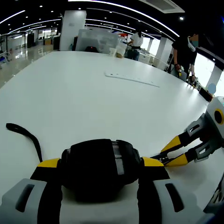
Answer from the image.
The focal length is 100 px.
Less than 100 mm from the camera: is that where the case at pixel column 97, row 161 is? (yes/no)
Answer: Yes.
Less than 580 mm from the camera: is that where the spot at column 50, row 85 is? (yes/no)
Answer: Yes.
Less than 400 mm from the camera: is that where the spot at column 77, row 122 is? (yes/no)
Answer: Yes.
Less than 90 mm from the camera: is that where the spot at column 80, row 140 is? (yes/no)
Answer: No.
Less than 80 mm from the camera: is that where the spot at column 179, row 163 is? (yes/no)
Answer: No.
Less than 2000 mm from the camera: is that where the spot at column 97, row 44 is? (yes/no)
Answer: Yes.
